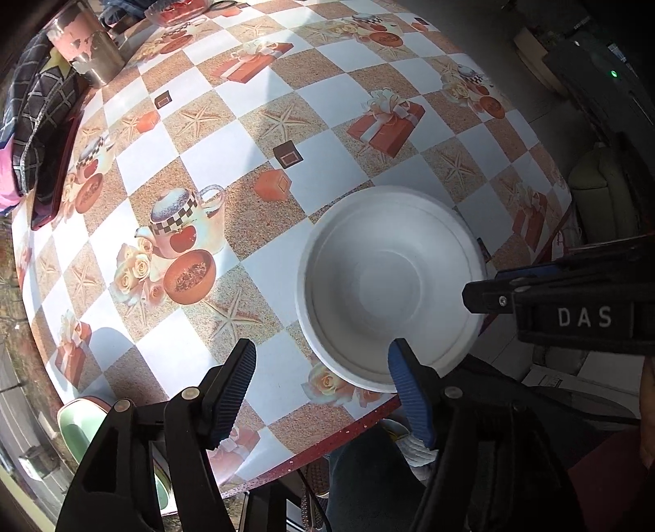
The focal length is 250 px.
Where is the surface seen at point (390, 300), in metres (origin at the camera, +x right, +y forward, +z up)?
(0.052, 0.186, -0.016)

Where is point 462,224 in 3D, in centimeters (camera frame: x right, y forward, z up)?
(9.4, 14.9, 3.7)

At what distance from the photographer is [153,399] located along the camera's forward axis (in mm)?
167

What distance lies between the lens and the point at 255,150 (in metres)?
0.186

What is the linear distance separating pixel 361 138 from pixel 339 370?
0.616 feet

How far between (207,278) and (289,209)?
82mm

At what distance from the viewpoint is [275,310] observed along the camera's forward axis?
183 millimetres

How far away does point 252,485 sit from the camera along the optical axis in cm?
17.2

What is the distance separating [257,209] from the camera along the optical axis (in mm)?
184

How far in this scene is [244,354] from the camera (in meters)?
0.099

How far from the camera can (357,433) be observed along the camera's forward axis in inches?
7.33

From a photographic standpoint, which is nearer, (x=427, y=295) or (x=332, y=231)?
(x=332, y=231)

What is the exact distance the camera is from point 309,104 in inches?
7.56

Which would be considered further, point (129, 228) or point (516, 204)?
point (516, 204)

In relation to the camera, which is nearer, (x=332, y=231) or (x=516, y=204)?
(x=332, y=231)

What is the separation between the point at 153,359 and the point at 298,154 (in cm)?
21.0
